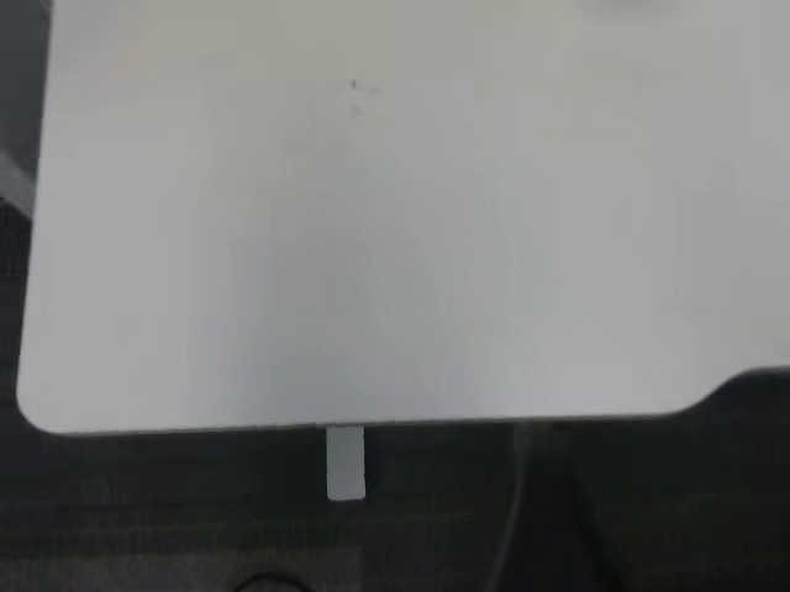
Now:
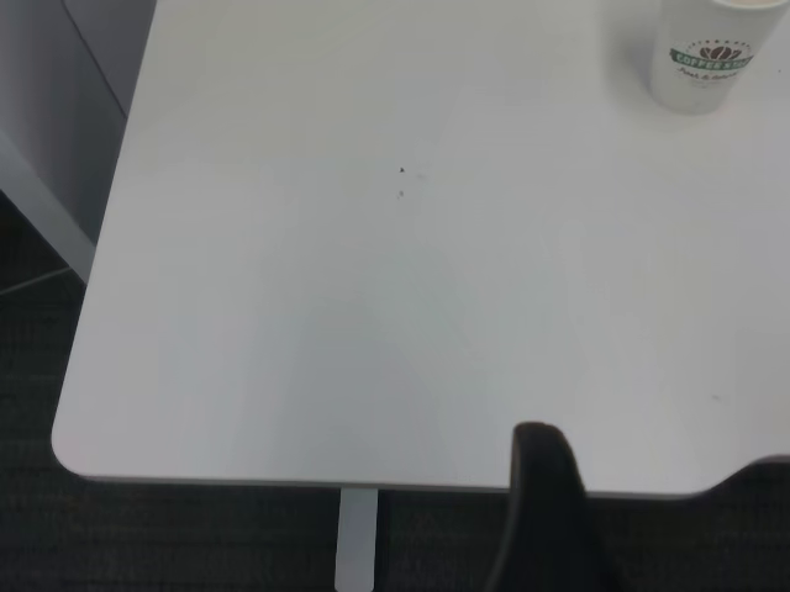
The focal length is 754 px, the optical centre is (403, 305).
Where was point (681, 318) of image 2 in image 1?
[661, 233]
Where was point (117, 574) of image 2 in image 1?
[111, 498]
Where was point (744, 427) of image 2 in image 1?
[726, 341]
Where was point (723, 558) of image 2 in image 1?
[699, 442]
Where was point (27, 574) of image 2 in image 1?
[21, 505]
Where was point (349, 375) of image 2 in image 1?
[324, 314]
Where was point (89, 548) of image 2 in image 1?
[80, 475]
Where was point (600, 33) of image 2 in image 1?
out of view
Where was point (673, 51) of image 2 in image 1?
out of view
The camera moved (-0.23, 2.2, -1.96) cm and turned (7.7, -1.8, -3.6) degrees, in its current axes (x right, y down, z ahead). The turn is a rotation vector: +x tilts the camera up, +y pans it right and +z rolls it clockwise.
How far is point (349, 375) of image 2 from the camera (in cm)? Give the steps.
Match in image 1: (324, 314)
Lens distortion: small
Corrected for the turn = (324, 314) rotated by (-7.7, 1.8, 3.6) degrees = (344, 412)
Shift in y = 412 - 375 = 37 px
Pixels from centre = 412 - 305 = 107 px
Depth = (focal length * move down - pixels from centre * move ahead) / shift = (754 * 2.2 - 107 * (-1.96)) / 37 = (1658.8 - (-209.72)) / 37 = 1868.52 / 37 = 50.5 cm
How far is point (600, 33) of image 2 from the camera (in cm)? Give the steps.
Match in image 1: out of view, so can't triangulate
Depth by eye ~ 62.0 cm
